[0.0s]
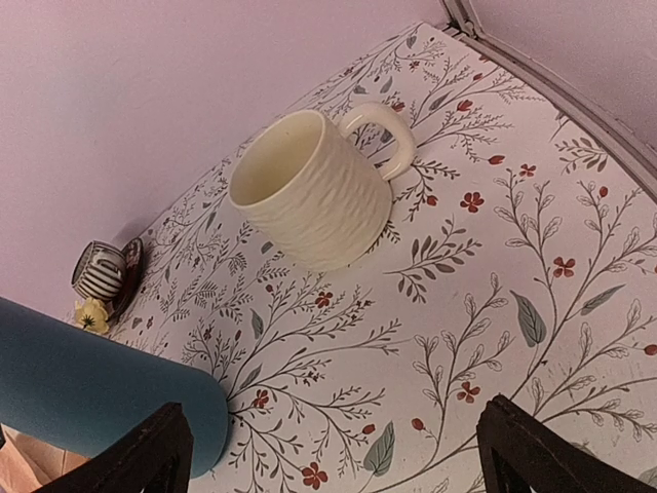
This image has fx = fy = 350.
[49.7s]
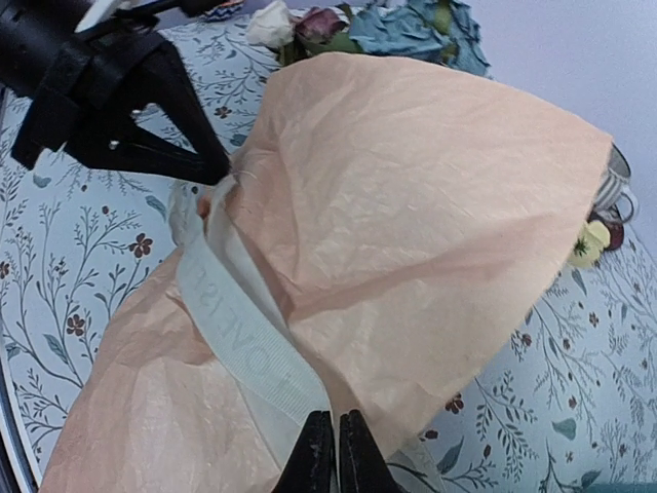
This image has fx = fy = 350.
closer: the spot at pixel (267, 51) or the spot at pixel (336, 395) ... The spot at pixel (336, 395).
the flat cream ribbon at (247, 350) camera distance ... 106 millimetres.
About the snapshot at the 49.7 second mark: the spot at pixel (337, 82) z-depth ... 189 millimetres.
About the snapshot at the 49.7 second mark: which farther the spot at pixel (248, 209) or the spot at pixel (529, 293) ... The spot at pixel (248, 209).
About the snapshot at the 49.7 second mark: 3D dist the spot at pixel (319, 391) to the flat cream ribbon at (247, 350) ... 28 millimetres.
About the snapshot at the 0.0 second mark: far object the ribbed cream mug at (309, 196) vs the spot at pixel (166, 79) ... The spot at pixel (166, 79).
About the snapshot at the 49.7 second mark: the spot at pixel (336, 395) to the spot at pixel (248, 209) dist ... 107 millimetres.
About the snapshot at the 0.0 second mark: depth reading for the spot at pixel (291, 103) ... 473 millimetres.
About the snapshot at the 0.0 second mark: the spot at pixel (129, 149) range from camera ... 465 millimetres.
